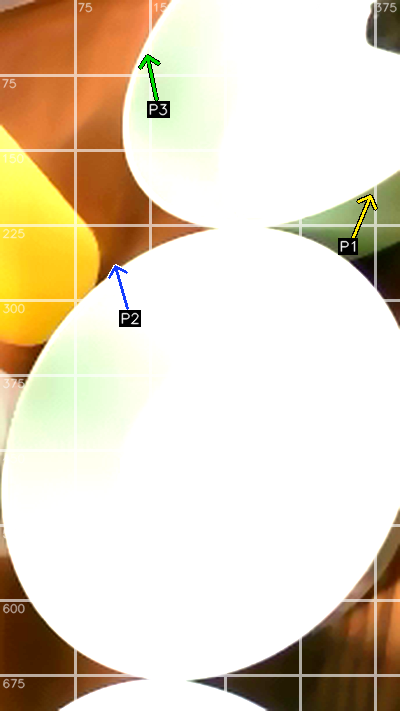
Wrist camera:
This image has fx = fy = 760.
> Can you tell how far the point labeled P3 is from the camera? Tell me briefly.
Looks like 25.8 centimetres.
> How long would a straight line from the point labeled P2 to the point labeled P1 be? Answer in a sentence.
I'd say 11.8 centimetres.
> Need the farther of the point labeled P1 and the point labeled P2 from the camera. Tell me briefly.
The point labeled P2.
